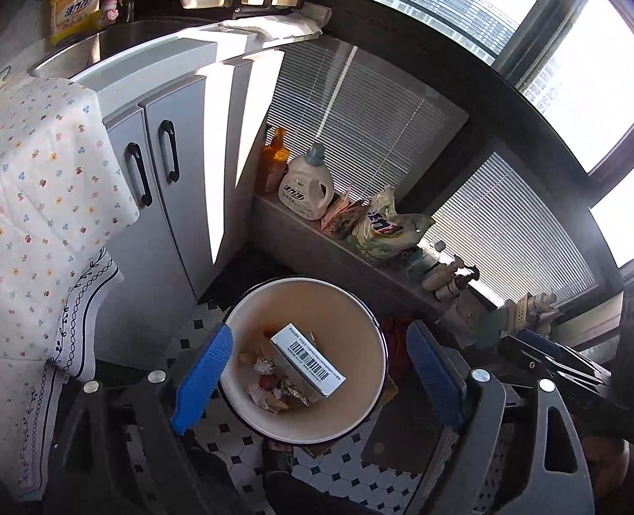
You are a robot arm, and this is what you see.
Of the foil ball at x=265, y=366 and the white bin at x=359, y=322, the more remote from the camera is the foil ball.
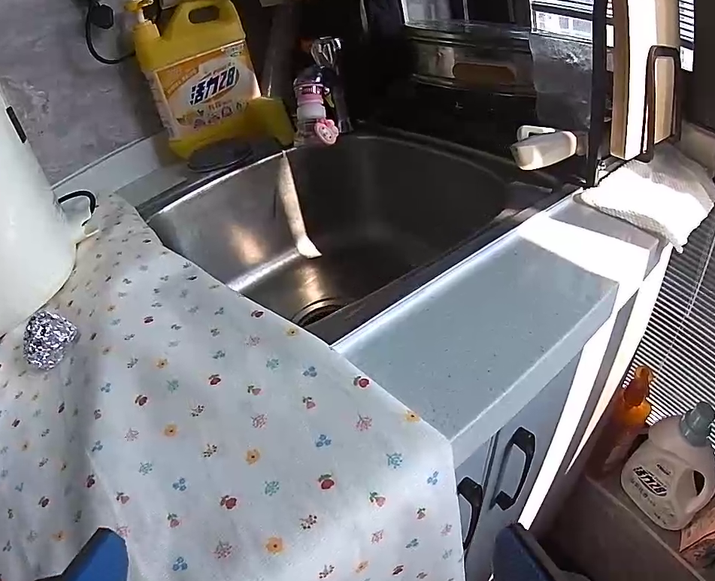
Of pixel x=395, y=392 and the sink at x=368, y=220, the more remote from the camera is the sink at x=368, y=220.
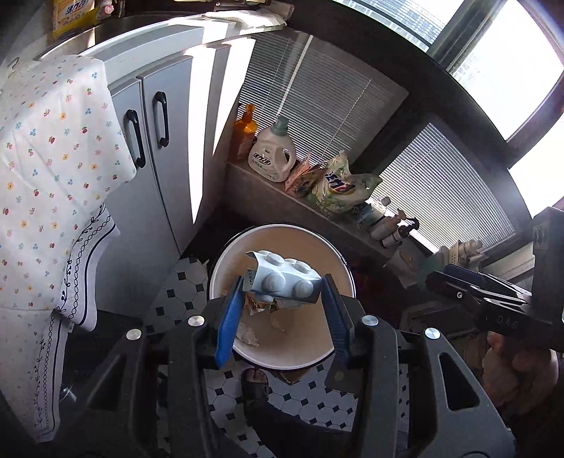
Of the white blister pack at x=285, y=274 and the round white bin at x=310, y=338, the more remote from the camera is the round white bin.
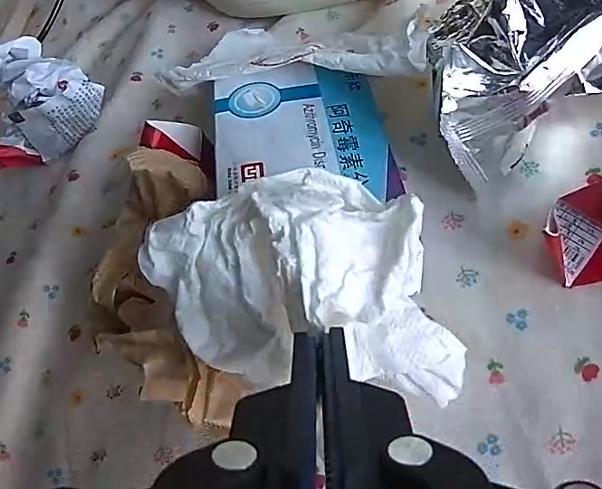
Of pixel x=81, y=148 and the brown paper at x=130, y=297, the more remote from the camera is pixel x=81, y=148.
